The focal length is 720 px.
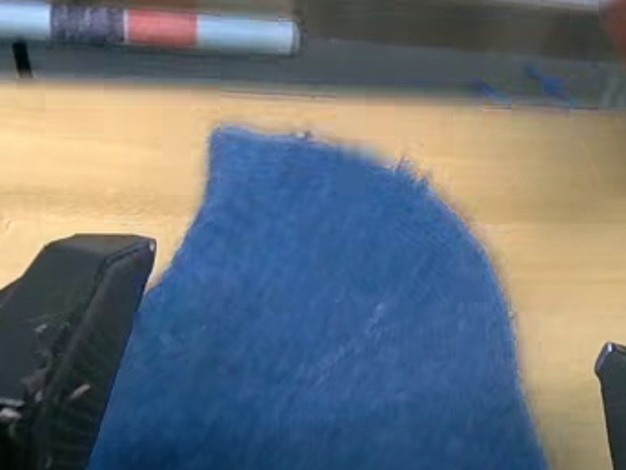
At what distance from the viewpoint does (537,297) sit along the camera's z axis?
14.3 centimetres

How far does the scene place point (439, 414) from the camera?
4.63 inches

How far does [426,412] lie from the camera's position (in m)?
0.118

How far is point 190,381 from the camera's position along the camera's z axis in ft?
0.389

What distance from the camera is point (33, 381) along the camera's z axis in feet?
0.205

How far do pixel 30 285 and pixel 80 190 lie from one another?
2.88 inches

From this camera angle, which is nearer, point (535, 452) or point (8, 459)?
point (8, 459)

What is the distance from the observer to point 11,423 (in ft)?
0.196

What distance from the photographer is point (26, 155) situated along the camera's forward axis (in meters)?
0.150

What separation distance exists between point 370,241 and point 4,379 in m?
0.086

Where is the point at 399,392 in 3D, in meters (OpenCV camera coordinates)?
(0.014, 0.027, 0.119)

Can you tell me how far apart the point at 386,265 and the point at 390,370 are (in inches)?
0.88

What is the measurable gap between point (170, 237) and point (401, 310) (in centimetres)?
4.5

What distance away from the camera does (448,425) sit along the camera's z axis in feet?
0.383

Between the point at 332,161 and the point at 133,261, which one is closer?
the point at 133,261

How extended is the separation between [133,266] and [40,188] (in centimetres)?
6.8

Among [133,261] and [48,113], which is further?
[48,113]

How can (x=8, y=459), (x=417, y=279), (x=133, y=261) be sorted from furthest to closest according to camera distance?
1. (x=417, y=279)
2. (x=133, y=261)
3. (x=8, y=459)

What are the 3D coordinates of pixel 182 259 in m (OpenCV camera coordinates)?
(-0.024, 0.005, 0.135)

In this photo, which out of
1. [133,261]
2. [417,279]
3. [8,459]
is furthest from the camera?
[417,279]

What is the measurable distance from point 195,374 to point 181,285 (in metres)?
0.018

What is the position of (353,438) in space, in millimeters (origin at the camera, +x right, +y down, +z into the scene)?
(6, 33, 113)

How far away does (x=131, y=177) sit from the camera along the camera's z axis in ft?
0.479
